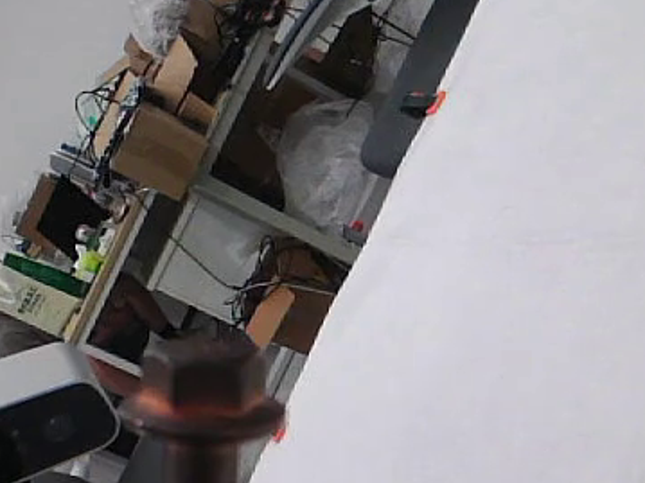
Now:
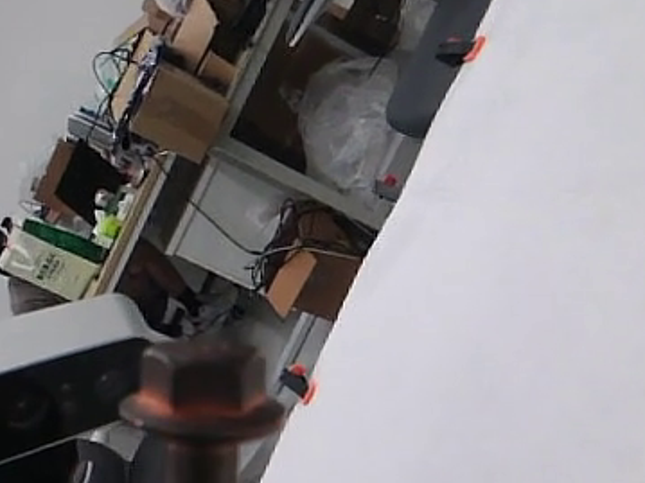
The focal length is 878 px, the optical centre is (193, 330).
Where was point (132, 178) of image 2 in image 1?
[113, 214]
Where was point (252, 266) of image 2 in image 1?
[232, 301]
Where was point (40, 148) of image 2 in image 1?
[22, 183]
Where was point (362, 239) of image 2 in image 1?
[338, 276]
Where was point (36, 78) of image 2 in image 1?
[19, 115]
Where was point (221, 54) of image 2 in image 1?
[201, 95]
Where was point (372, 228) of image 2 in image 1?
[347, 266]
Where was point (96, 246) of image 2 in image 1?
[76, 281]
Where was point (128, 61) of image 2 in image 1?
[110, 101]
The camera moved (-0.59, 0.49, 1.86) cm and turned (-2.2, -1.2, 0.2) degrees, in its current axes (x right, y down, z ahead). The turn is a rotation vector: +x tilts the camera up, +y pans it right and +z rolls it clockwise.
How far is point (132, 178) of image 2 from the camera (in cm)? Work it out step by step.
Match in image 1: (113, 214)
Lens distortion: small
Corrected for the turn = (113, 214) rotated by (2.2, 1.2, -0.2) degrees = (131, 180)
Parallax in y = 180 − 178 = 2 px, too small to triangulate
Estimated depth ≈ 286.1 cm
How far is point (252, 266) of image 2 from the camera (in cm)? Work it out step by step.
Match in image 1: (232, 301)
Lens distortion: small
Corrected for the turn = (232, 301) rotated by (2.2, 1.2, -0.2) degrees = (250, 267)
Parallax in x = 250 − 252 = -2 px, too small to triangulate
Estimated depth ≈ 264.3 cm
